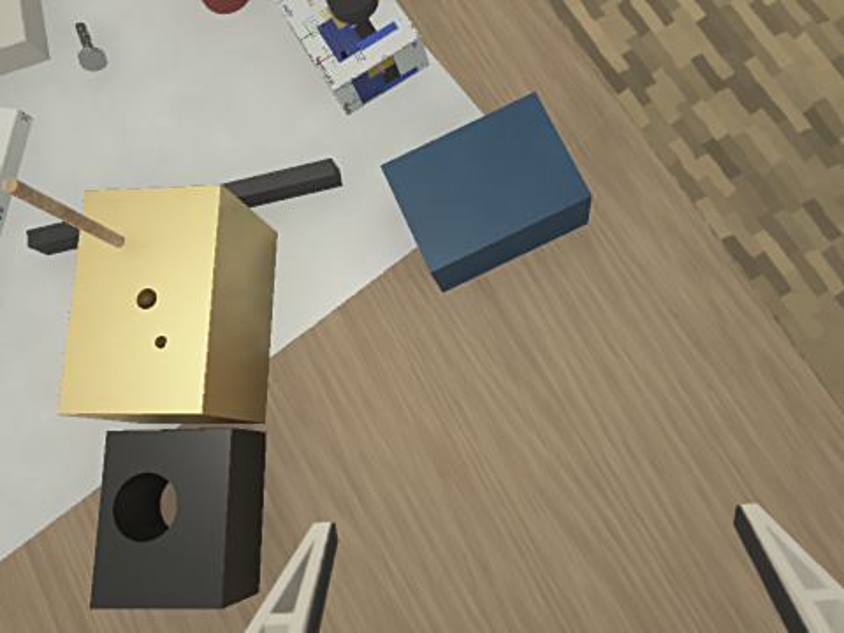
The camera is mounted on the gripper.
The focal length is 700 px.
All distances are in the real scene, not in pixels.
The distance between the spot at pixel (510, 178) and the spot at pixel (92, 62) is 26.0 cm.
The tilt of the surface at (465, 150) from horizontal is 0 degrees.
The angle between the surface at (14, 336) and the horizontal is 0 degrees.
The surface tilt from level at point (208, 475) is 0 degrees.
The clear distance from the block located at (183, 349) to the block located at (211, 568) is 0.4 cm.
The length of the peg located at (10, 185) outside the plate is 6.4 cm.
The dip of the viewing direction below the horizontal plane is 74 degrees.
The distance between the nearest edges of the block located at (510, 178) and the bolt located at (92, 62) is 19.3 cm.
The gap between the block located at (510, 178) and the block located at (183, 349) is 6.7 cm.
